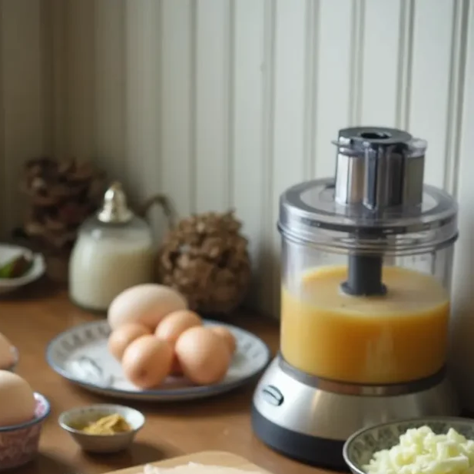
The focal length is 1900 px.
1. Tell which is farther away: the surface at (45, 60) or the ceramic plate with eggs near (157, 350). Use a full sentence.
Of the surface at (45, 60) and the ceramic plate with eggs near (157, 350), the camera is farther from the surface at (45, 60).
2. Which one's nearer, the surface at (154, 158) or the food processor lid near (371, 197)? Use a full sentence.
Comparing how far the surface at (154, 158) and the food processor lid near (371, 197) are from the camera, the nearer is the food processor lid near (371, 197).
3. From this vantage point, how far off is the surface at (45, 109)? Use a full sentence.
The surface at (45, 109) has a depth from the camera of 2.51 m.
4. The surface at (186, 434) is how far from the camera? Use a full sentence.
The camera is separated from the surface at (186, 434) by 1.91 m.
